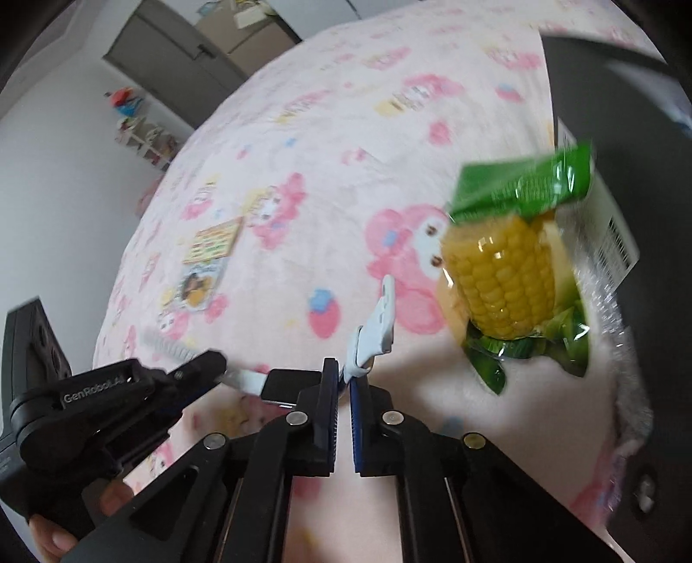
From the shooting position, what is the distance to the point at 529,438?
87 millimetres

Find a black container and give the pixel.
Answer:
(606, 108)

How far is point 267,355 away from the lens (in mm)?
185

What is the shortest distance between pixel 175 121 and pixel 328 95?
267.3 centimetres

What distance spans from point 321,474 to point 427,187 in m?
0.175

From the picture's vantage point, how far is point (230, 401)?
186mm

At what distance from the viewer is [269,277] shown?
0.213m

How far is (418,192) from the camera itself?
0.169m

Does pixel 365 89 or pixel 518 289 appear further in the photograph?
pixel 365 89

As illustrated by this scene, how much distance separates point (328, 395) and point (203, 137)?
3.037ft

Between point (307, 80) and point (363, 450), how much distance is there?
22.90 inches

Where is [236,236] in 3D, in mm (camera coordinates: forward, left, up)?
(268, 114, 64)

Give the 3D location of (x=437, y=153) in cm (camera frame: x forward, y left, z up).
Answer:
(17.3, -7.2, 10.8)

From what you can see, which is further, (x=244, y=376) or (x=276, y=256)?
(x=276, y=256)

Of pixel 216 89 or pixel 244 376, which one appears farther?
pixel 216 89

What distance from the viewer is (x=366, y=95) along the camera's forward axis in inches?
10.14

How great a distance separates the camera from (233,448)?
0.225 feet

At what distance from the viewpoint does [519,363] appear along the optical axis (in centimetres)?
10.4
